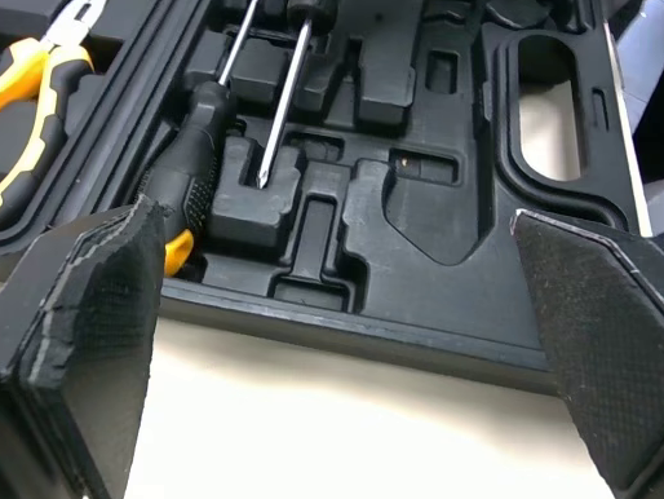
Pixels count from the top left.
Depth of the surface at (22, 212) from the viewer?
Around 16.0 cm
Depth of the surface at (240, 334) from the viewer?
Around 17.4 cm
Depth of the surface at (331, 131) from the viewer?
Around 21.2 cm
